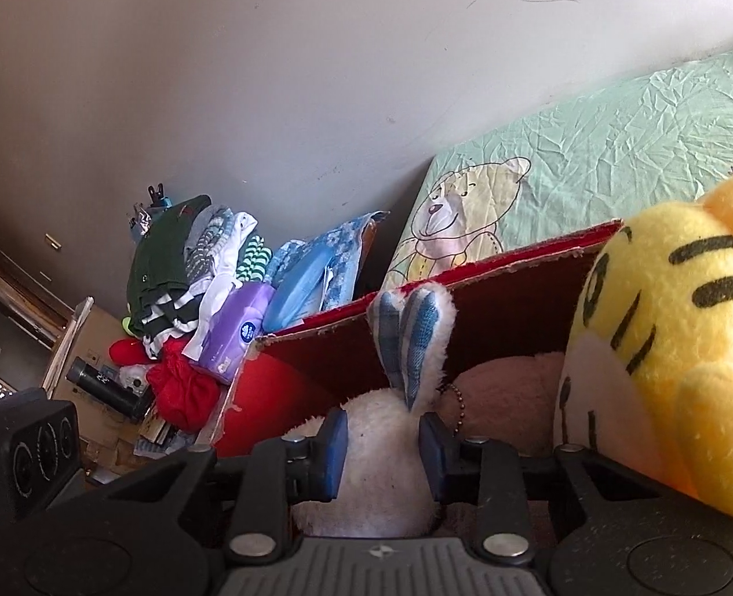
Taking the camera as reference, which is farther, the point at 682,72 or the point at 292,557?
the point at 682,72

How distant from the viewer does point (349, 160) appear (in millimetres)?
676

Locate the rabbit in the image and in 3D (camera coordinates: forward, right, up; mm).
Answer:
(383, 453), at (143, 6, -54)

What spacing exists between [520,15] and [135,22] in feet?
1.93

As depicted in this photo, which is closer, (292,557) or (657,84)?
(292,557)

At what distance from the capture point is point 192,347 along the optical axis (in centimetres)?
60.1

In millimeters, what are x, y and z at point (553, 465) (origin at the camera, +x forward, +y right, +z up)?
(80, 39, -35)

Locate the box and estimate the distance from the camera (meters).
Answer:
(499, 279), 0.175 meters

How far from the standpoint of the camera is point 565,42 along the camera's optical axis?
15.81 inches

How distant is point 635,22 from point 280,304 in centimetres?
58.2

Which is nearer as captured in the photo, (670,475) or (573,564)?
(573,564)

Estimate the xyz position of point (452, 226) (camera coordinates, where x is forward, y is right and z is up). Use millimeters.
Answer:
(456, 93, 77)

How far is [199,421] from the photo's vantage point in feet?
1.93

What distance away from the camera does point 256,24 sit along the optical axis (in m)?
0.51

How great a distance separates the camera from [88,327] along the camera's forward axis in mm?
1046

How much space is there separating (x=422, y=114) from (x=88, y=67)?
66.4 cm

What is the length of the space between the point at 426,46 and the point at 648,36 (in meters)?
0.28

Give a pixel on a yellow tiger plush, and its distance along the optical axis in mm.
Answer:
[690, 355], 65 mm

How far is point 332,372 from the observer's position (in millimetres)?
288

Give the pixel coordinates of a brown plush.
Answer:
(505, 384)

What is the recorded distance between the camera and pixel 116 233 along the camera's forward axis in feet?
3.76

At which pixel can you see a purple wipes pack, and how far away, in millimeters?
(233, 337), 578 millimeters
